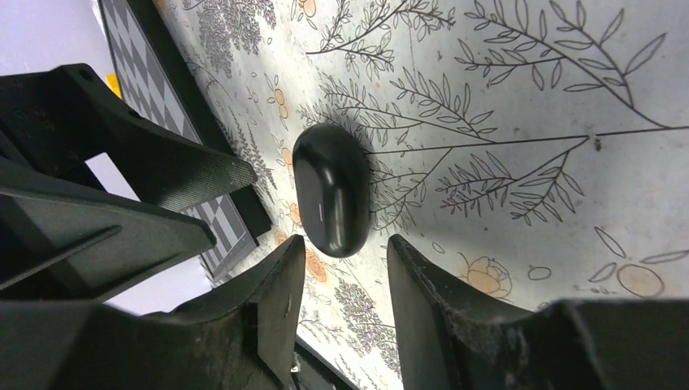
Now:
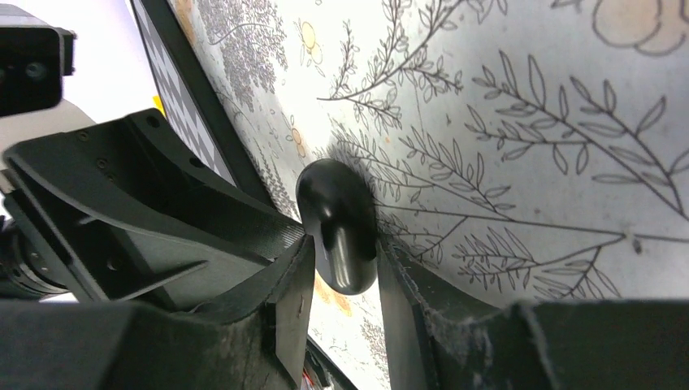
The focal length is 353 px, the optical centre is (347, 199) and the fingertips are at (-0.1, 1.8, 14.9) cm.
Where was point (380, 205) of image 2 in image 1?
[367, 154]
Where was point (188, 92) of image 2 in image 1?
[158, 60]
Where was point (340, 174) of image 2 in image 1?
[336, 133]
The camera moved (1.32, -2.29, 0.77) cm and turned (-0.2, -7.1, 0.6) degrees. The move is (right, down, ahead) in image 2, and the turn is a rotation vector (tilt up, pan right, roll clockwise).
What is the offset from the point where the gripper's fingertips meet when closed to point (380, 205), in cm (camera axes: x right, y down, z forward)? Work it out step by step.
In image 1: (367, 154)
Lens distortion: small
With the camera's turn undone = (367, 154) rotated by (0.2, 7.1, -0.6) degrees = (411, 152)
Shift in y = 152 - 205 = -53 px
Pixels from centre = 152 - 199 = -47 px
Depth = (focal length × move down - pixels from centre × move ahead) / shift = (353 × (-2.29) - (-47) × 0.77) / (-53) = (-808.37 - (-36.19)) / (-53) = -772.18 / (-53) = 14.6 cm
Right of the camera = (x - centre x) × depth / focal length = (380 - 347) × 14.6 / 353 = 1.4 cm
Down from the camera = (y - centre y) × depth / focal length = (205 - 199) × 14.6 / 353 = 0.2 cm
From the fingertips = (right, down, depth) - fingertips = (1.4, 0.2, 14.6) - (-0.1, 1.8, 14.9) = (1.5, -1.6, -0.3) cm
Between the fingers? maybe
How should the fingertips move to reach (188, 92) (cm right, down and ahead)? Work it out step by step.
In image 1: (158, 60)
Lens distortion: small
With the camera's turn undone = (158, 60) rotated by (0.2, 7.1, -0.6) degrees = (209, 68)
Shift in y = 68 - 92 = -24 px
Pixels from centre = 68 - 199 = -131 px
Depth = (focal length × move down - pixels from centre × move ahead) / shift = (353 × (-2.29) - (-131) × 0.77) / (-24) = (-808.37 - (-100.87)) / (-24) = -707.5 / (-24) = 29.5 cm
Right of the camera = (x - centre x) × depth / focal length = (188 - 347) × 29.5 / 353 = -13.3 cm
Down from the camera = (y - centre y) × depth / focal length = (92 - 199) × 29.5 / 353 = -8.9 cm
From the fingertips = (right, down, depth) - fingertips = (-13.3, -8.9, 29.5) - (-0.1, 1.8, 14.9) = (-13.2, -10.7, 14.6) cm
Between the fingers? no
